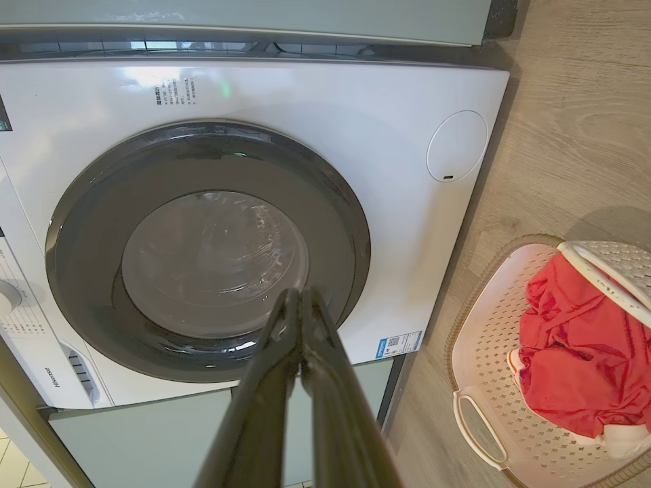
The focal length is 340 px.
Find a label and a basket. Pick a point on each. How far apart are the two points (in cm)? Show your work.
Label: pixel (399, 344), depth: about 78.2 cm
Basket: pixel (544, 459), depth: about 41.3 cm
Gap in the image plane: about 8.6 cm
Depth gap = 78.2 - 41.3 = 36.9 cm
Distance = sqrt(gap in the image plane^2 + depth gap^2) = sqrt(8.6^2 + 36.9^2) = 37.9 cm
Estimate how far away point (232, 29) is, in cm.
40.9
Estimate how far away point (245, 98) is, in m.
0.43
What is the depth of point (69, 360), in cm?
57.8
